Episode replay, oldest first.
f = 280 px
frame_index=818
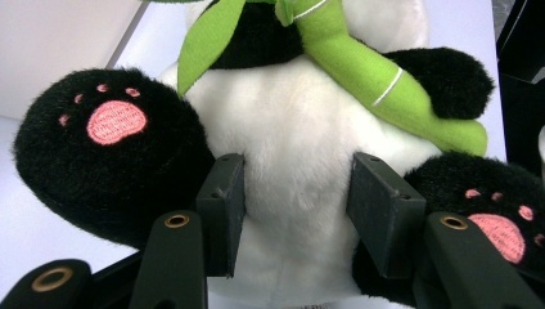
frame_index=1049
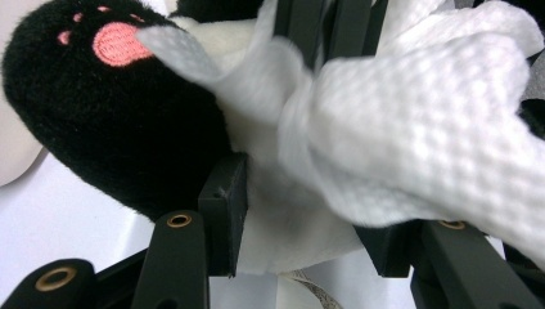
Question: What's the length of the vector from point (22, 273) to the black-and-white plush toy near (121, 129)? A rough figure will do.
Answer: Around 18 cm.

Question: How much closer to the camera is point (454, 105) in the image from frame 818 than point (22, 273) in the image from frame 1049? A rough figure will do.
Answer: 7 cm.

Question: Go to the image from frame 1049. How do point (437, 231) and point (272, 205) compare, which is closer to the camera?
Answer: Point (437, 231).

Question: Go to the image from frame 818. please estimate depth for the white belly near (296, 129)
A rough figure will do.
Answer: Around 11 cm.

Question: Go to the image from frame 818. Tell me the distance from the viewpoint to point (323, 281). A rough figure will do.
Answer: Around 10 cm.

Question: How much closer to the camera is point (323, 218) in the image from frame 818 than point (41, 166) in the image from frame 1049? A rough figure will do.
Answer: 12 cm.

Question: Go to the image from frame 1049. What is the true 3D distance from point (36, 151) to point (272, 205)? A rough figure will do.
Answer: Around 21 cm.

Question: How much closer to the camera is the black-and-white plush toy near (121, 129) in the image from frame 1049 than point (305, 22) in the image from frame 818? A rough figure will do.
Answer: 3 cm.

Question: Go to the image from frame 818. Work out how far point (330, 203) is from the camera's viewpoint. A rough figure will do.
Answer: Around 9 cm.

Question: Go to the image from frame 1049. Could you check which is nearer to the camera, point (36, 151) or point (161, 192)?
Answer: Point (161, 192).

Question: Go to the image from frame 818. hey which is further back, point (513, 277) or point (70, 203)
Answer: Point (70, 203).

